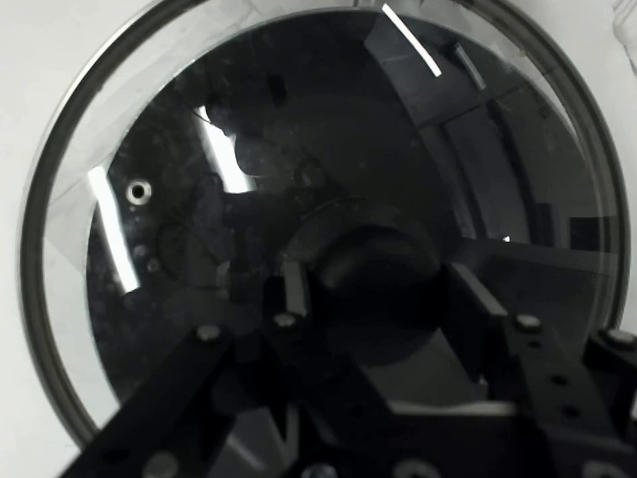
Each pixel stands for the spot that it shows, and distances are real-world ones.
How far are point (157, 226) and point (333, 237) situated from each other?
7.8cm

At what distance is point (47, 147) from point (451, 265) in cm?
15.7

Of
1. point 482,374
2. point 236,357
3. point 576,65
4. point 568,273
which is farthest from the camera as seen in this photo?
point 576,65

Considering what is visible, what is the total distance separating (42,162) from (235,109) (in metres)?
0.078

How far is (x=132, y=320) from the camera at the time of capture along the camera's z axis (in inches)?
7.93

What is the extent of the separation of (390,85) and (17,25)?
265 mm

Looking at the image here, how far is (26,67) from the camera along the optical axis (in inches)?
12.51

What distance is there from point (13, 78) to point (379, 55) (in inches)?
10.07

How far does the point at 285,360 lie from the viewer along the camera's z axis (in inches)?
4.26

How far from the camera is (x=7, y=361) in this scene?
0.328 metres

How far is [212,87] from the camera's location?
7.77 inches

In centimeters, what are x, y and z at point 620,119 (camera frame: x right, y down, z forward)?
(20.5, -8.2, 35.5)

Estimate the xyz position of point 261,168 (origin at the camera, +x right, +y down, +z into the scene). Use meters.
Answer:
(-0.024, -0.029, 0.203)

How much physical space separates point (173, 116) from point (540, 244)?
0.170 meters

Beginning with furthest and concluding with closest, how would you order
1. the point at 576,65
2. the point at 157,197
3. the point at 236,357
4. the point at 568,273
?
the point at 576,65 > the point at 568,273 > the point at 157,197 > the point at 236,357

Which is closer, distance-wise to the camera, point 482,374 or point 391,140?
point 482,374

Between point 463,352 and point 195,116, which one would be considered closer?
point 463,352

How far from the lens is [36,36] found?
0.317 metres

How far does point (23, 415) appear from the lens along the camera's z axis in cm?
33.2

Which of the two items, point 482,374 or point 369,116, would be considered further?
point 369,116

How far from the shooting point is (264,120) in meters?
0.202

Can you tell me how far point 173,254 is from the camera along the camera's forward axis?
0.657ft

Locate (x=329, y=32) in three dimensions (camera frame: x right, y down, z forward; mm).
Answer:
(4, -85, 205)
